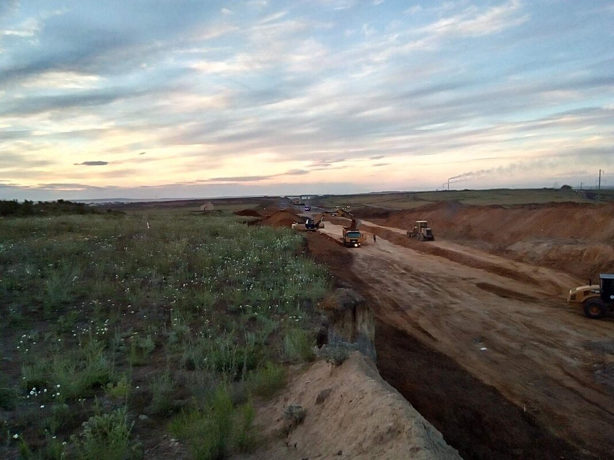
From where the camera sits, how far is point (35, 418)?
5.55 metres

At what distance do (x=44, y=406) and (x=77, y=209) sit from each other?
1860 inches

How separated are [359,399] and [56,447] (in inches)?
125

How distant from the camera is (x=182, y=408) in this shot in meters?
5.81

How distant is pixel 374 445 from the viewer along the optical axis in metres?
4.16

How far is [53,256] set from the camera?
48.3 ft

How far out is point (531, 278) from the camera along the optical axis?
24.8m

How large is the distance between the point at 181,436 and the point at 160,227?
2204 centimetres

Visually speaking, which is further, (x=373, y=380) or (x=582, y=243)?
(x=582, y=243)

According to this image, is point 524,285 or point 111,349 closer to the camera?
point 111,349

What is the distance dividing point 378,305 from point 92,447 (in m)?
15.7

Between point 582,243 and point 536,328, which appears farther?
point 582,243

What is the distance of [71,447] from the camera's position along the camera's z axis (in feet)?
16.4

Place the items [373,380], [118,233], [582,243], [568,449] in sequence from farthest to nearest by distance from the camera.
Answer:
[582,243]
[118,233]
[568,449]
[373,380]

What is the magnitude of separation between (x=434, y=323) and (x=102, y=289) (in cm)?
1138

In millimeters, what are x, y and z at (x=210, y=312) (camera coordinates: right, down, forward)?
(-2175, 1846, 10195)

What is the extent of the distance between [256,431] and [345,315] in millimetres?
5890

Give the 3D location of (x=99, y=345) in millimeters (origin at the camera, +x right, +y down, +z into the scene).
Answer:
(-3597, 2005, 7879)

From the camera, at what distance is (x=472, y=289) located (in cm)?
2247

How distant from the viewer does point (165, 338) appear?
8594mm

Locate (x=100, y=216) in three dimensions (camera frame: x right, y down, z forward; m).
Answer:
(-19.12, -1.28, 42.00)

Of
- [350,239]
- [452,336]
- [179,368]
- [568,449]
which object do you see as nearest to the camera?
[179,368]

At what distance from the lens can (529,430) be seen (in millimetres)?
9227
